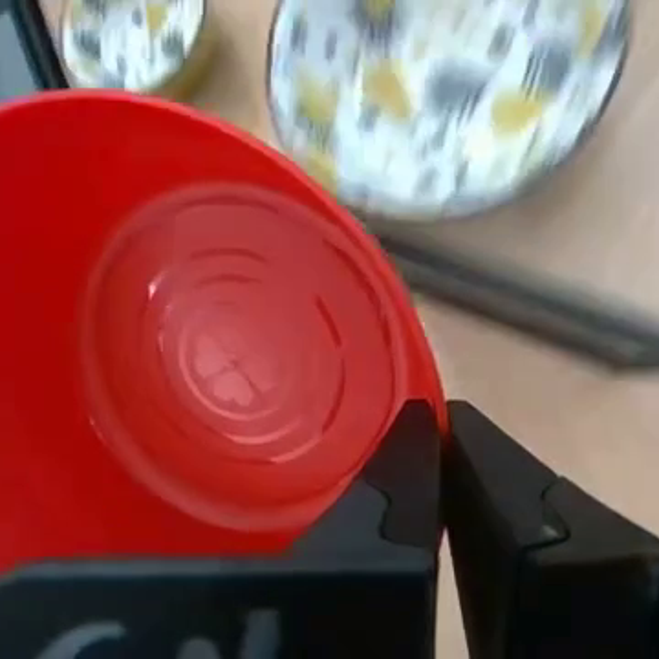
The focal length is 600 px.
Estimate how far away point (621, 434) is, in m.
0.356
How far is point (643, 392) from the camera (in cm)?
35.5
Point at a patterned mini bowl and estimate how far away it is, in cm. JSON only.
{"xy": [132, 43], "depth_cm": 31.8}
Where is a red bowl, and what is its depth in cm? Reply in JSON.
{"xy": [145, 356], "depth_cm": 15.2}
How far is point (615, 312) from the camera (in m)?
0.234
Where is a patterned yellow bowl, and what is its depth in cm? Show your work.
Location: (438, 94)
Edge pixels: (271, 110), (601, 110)
Apparent size = 601 - 271 = 330 px
Physical size ~ 12.0 cm
Distance from the camera = focal length * physical size / apparent size = 600 * 12.0 / 330 = 21.8 cm
